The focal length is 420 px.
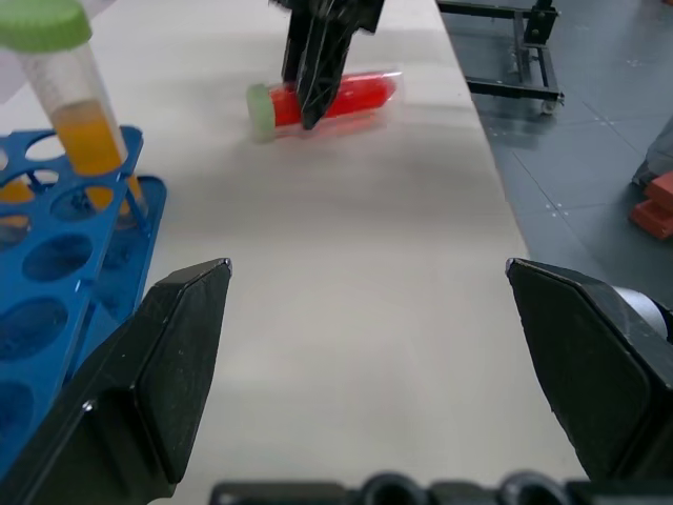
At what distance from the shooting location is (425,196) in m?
0.268

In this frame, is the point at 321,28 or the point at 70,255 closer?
the point at 70,255

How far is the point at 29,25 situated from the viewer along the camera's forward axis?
6.26 inches

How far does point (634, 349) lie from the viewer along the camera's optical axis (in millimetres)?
61

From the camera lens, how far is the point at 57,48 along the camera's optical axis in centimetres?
16.5

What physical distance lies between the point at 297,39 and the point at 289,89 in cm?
3.4

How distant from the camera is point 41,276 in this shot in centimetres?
17.3

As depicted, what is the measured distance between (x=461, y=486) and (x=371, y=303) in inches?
6.28

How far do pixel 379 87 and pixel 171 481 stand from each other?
0.984 ft

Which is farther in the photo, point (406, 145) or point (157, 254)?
point (406, 145)

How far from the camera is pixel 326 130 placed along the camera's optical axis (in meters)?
0.319

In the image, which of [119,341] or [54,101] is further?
[54,101]

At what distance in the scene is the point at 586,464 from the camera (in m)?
0.073

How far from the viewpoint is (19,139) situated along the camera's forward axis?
23.1 cm

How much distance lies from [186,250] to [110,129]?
74 mm

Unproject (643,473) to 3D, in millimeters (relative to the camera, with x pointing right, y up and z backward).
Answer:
(47, -34, -63)

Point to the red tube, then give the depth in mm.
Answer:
(361,95), 308 mm

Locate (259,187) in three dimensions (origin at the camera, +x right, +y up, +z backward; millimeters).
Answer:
(-51, 44, -275)
